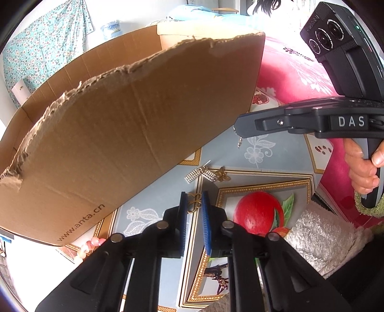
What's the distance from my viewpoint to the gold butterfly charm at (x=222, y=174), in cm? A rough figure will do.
14 centimeters

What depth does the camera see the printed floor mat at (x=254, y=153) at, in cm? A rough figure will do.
15 centimeters

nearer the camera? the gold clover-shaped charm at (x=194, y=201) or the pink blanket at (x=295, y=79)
The gold clover-shaped charm

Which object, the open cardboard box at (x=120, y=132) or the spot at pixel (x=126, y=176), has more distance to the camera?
The spot at pixel (x=126, y=176)

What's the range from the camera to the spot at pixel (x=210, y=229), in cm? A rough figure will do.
8 centimeters

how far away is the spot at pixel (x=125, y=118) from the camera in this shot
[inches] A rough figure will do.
3 inches

